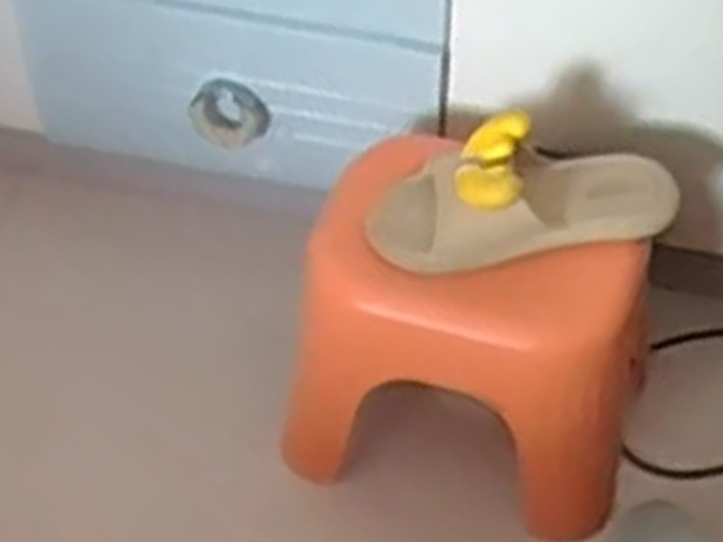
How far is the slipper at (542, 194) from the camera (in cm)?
118.0
